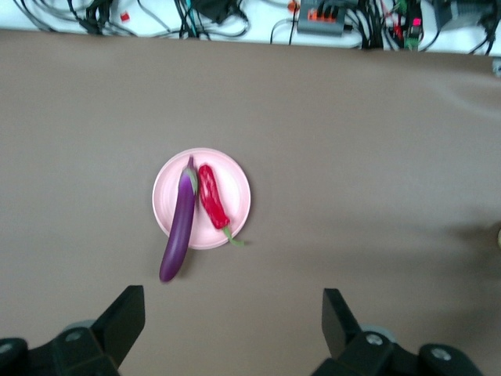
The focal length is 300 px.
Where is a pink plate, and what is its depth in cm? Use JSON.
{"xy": [230, 176], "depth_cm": 63.2}
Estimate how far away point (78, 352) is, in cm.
9.5
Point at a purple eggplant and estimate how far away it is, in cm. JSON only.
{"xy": [176, 248], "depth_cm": 57.2}
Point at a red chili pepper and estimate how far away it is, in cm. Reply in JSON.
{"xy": [209, 193], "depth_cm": 60.6}
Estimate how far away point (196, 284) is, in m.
0.63
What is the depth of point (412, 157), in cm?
62.7
